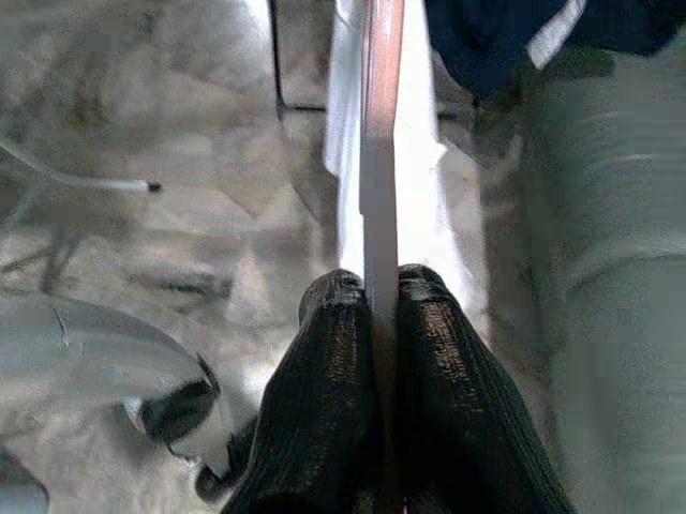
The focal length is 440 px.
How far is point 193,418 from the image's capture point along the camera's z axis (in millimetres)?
474

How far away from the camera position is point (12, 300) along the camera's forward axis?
0.33 meters

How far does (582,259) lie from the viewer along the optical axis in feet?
1.81

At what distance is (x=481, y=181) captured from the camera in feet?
3.40

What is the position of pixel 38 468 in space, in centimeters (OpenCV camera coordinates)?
(-56.0, 39.6, 78.8)

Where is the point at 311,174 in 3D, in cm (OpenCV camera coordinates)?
(-8.4, -19.6, 109.2)

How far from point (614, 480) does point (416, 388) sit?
19.89 inches

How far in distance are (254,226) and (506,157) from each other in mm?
635

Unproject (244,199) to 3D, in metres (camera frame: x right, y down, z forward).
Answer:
(-0.245, -0.128, 1.064)

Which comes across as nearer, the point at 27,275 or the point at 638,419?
the point at 638,419

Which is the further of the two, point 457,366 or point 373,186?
point 373,186

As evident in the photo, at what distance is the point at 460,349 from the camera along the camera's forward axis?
64mm

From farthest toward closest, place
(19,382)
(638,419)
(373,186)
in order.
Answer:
(638,419)
(19,382)
(373,186)

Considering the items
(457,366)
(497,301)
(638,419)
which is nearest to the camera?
(457,366)

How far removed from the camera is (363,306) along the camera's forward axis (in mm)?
74

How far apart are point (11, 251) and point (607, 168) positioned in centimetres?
123.8

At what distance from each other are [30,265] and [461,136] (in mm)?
1092

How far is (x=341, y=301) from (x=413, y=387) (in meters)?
0.02

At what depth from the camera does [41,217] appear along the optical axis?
3.543ft

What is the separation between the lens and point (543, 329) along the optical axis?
0.82m

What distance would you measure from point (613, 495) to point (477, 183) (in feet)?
2.37

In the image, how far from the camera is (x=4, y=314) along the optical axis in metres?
0.31

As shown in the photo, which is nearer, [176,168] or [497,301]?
[497,301]
